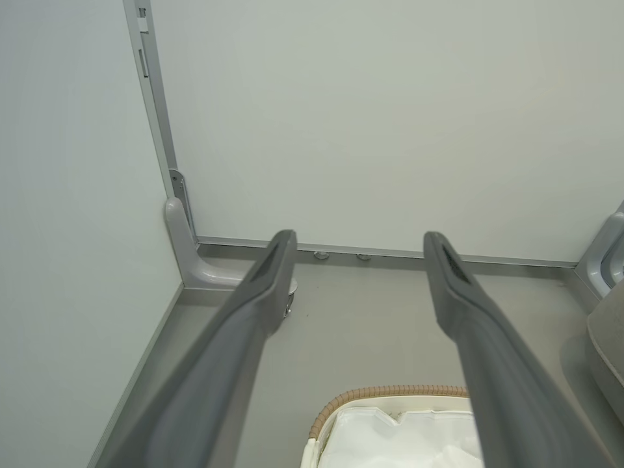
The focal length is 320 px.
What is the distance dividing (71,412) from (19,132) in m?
0.29

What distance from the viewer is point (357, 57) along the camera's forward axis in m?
0.49

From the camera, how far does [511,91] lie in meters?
0.50

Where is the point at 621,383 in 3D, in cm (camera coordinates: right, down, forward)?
(49.1, 24.1, 43.4)

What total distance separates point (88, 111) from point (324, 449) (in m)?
0.46

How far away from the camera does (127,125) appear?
40.6 cm

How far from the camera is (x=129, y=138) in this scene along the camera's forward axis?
41.4cm

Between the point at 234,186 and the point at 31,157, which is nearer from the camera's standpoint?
the point at 31,157

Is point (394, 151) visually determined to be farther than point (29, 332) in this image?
Yes

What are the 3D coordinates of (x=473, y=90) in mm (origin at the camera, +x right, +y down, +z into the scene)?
(277, -249, 503)

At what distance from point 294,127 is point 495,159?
0.39 metres

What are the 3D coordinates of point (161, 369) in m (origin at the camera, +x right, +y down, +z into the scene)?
(-0.257, 0.233, 0.577)

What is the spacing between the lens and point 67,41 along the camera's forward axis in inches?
11.72

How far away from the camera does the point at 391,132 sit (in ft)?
1.84

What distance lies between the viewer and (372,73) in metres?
0.50

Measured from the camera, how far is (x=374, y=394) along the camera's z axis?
39.9 cm

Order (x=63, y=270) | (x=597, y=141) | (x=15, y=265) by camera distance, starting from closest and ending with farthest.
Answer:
(x=15, y=265)
(x=63, y=270)
(x=597, y=141)

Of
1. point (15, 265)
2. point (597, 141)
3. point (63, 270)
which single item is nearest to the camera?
point (15, 265)

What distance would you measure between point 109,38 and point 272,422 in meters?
0.56

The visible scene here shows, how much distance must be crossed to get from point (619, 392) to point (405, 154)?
539 mm

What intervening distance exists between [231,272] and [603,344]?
67.7cm

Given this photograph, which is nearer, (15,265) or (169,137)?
(15,265)

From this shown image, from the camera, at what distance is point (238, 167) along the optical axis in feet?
2.03
